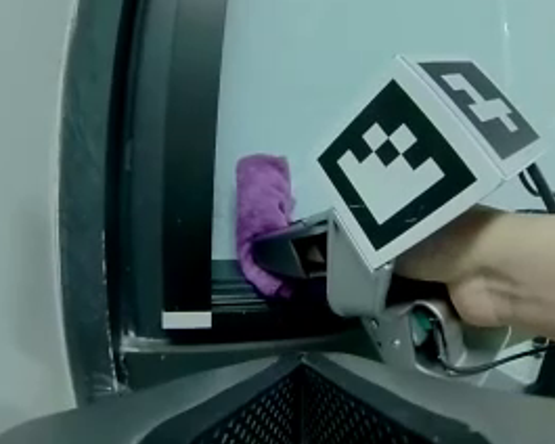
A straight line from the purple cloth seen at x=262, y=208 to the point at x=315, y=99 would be 0.128 m long.
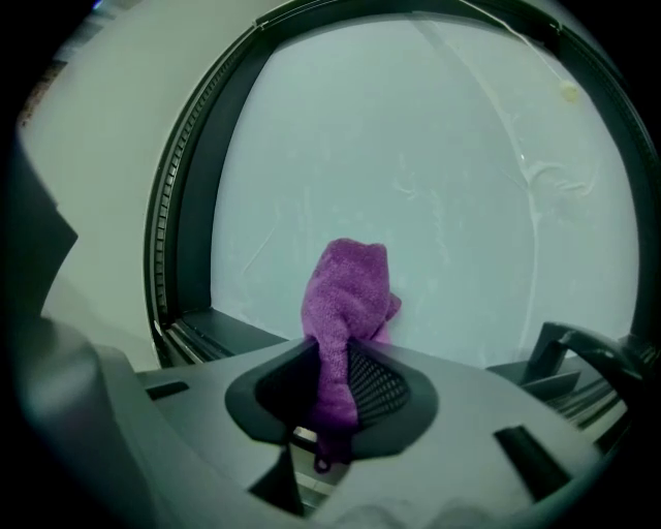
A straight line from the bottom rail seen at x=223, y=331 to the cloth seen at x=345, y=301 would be 0.162 m long.
